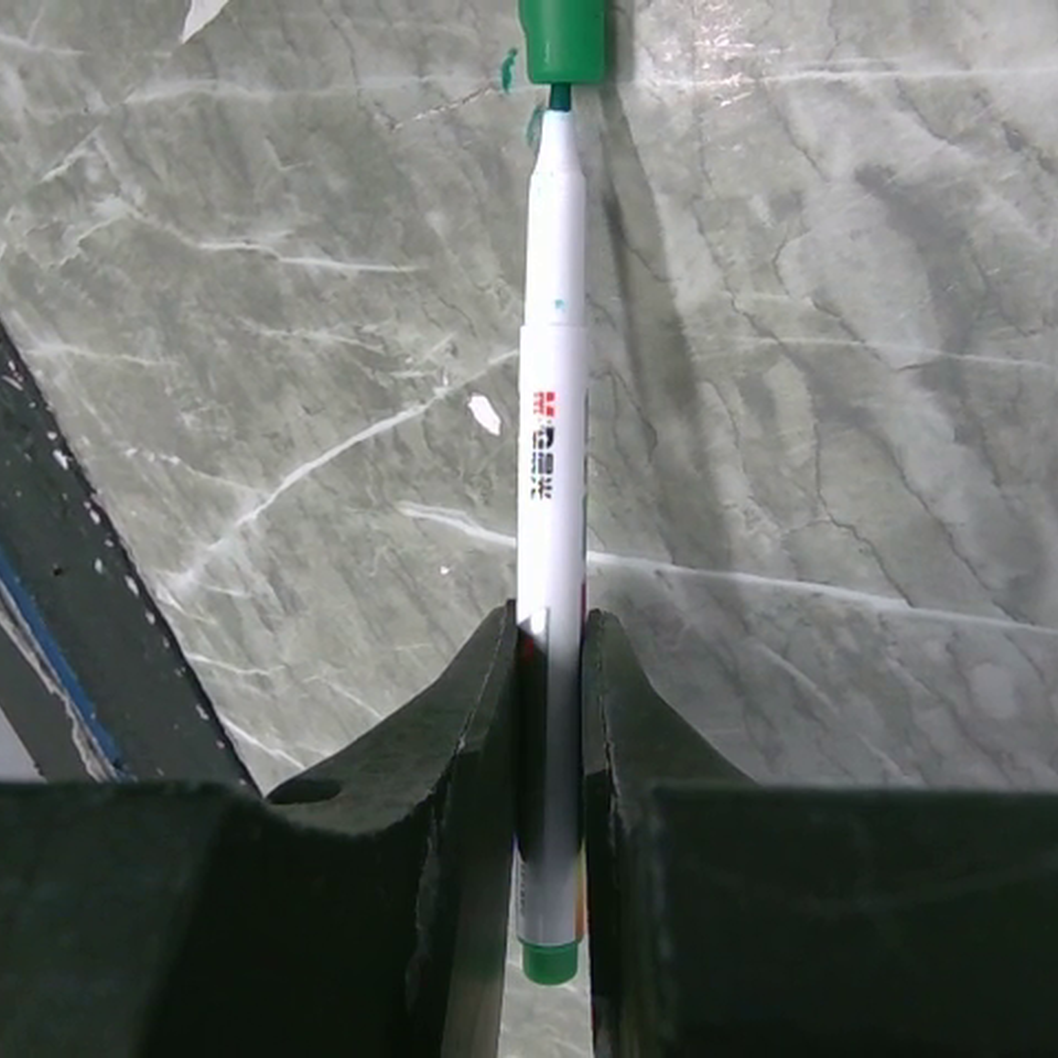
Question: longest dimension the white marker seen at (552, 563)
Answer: 13.1 cm.

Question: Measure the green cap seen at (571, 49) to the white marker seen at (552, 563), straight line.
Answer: 7.1 cm.

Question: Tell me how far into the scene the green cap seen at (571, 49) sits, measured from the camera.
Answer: 11.8 cm.

